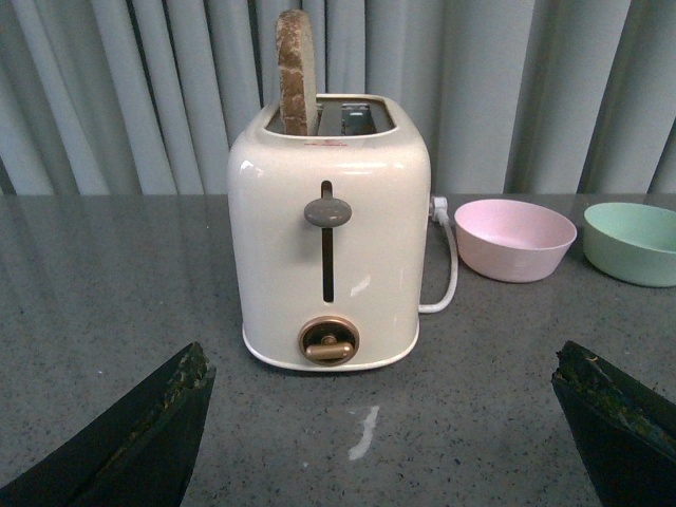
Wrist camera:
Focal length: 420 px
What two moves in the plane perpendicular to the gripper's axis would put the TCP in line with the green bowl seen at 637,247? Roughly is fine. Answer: Right 267mm, then down 113mm.
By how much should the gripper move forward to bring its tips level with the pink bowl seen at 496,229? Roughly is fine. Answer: About 359mm.
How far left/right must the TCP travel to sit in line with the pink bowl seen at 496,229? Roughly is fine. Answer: Right 175mm.
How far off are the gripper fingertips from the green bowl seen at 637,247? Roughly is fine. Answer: About 389mm.
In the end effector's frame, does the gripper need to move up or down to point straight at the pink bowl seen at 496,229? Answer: Down.
